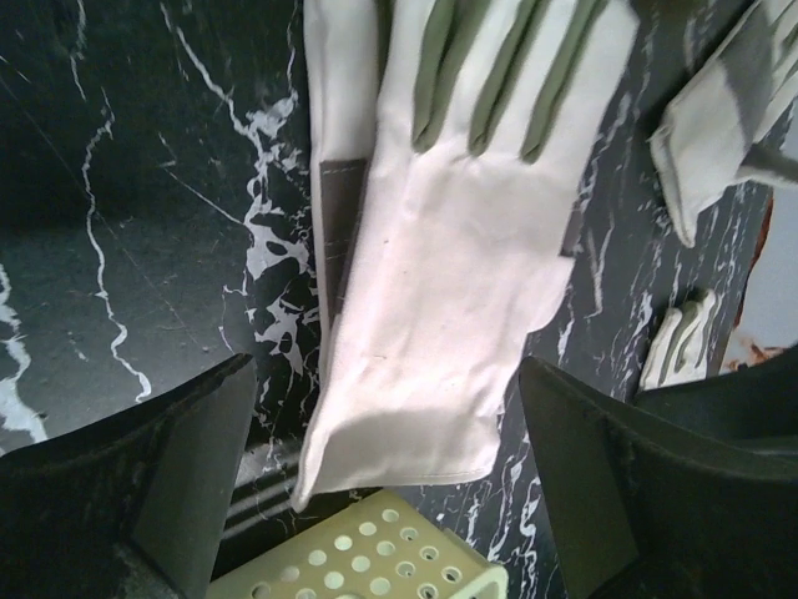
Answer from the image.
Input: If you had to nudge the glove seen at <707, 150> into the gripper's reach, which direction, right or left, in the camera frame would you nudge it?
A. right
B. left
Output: B
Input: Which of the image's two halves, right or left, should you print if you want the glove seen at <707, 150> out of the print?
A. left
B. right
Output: A
